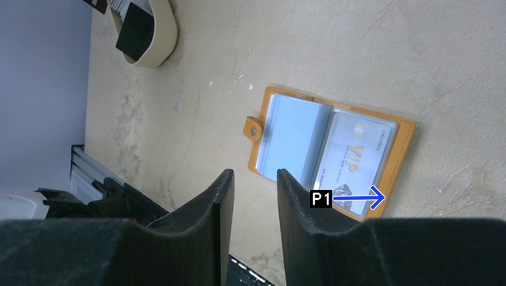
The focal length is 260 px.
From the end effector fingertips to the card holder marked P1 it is 5.4 inches.
